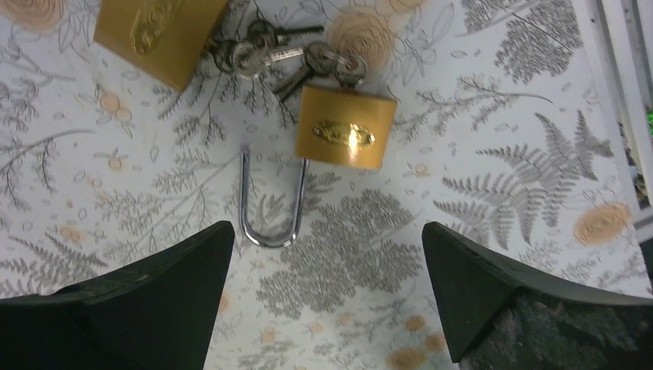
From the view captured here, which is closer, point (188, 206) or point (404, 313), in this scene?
point (188, 206)

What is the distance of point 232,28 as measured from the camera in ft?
0.613

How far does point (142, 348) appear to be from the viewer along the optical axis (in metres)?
0.080

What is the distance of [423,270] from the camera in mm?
281

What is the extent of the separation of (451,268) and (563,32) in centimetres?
17.1

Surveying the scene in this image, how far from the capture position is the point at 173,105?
0.680 feet

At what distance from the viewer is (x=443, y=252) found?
0.405ft

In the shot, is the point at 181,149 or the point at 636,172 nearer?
the point at 181,149

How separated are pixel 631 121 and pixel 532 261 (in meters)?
0.125

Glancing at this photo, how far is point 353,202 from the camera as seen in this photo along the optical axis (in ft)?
0.806

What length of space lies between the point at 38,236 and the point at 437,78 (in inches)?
12.24

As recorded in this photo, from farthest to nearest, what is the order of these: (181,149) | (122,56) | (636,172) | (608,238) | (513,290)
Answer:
1. (608,238)
2. (636,172)
3. (181,149)
4. (122,56)
5. (513,290)

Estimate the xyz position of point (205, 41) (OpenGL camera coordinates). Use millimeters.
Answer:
(-66, 78, -176)

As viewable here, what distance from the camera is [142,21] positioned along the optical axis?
17.3 centimetres

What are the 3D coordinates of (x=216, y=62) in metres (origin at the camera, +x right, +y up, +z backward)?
(-0.064, 0.072, -0.188)

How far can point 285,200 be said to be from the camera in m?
0.243

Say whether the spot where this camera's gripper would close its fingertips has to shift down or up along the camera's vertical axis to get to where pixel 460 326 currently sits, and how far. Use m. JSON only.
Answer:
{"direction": "down", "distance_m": 0.027}

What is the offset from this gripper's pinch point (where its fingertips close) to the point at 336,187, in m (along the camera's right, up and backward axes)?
(0.006, 0.019, -0.090)

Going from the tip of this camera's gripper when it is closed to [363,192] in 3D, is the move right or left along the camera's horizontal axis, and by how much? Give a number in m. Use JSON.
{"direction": "right", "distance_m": 0.026}

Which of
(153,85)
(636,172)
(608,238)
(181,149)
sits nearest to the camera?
(153,85)

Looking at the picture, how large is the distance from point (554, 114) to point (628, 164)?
0.259 ft

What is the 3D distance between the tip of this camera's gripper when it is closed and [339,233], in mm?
111

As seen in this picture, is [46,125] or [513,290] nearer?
[513,290]

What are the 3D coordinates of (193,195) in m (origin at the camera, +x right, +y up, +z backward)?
(-0.098, -0.005, -0.239)

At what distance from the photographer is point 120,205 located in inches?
9.49
